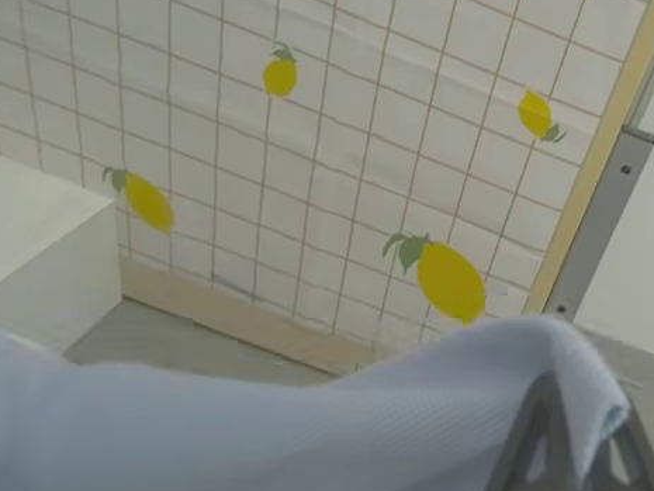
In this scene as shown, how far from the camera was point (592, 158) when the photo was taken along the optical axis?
23.92 inches

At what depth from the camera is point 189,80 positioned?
2.458ft

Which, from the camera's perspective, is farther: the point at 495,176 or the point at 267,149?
the point at 267,149

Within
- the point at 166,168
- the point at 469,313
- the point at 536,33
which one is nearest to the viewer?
the point at 536,33

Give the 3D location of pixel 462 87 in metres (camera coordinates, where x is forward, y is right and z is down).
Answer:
(0.630, 0.119, -0.141)

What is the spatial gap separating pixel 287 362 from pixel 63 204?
28.8cm

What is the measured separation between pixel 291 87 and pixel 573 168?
0.27 metres

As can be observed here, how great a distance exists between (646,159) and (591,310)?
23.7cm

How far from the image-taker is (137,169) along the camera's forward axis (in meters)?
0.83

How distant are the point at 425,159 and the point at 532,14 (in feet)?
0.56

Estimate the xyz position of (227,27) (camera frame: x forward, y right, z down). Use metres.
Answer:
(0.701, -0.081, -0.193)

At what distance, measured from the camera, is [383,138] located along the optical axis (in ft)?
2.26

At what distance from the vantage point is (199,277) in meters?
0.89

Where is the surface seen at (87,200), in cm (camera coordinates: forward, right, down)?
(86.8, -24.5, -4.4)

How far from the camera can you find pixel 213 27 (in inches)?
27.84

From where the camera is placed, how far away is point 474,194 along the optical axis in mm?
676

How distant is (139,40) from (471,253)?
14.39 inches

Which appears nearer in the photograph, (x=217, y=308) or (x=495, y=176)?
(x=495, y=176)

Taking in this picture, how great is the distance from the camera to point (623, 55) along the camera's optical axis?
55.4 centimetres

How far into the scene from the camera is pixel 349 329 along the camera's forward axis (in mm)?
837

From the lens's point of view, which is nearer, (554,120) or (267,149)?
(554,120)

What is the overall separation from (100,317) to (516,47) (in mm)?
592

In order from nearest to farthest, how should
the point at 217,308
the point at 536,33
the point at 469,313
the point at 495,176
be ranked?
the point at 536,33 < the point at 495,176 < the point at 469,313 < the point at 217,308
